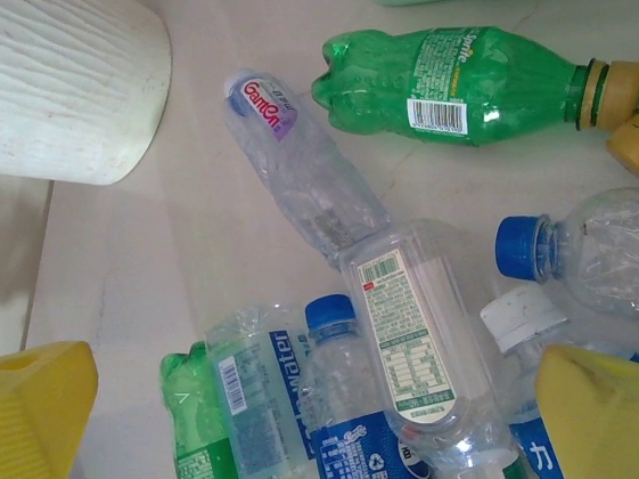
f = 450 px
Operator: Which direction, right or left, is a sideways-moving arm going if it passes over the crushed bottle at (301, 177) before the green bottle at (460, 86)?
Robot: Right.
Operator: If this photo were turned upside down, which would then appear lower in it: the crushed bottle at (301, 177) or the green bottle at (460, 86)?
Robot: The green bottle.
